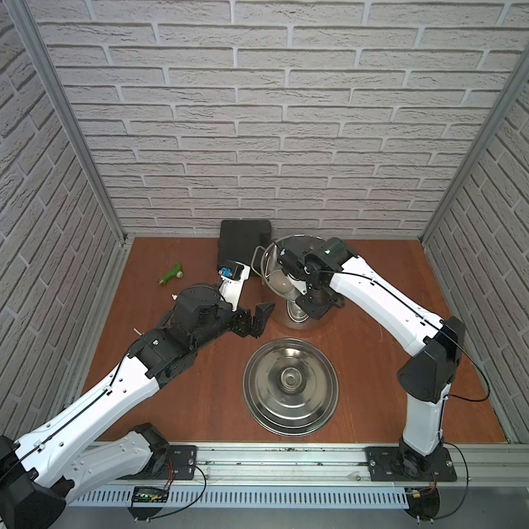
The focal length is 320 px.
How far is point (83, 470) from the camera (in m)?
0.499
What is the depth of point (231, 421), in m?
0.818
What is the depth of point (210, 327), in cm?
54.8
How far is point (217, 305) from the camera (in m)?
0.523
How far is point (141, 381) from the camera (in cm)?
47.0
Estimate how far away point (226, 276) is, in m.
0.599
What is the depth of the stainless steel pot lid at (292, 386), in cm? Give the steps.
Physical span ~ 26.5 cm
Opposite edges: (243, 386), (340, 386)
Span in pixels = 340 - 243 = 97 px
Distance = focal length * physical span / span in pixels = 320 * 26.5 / 97 = 87.4 cm
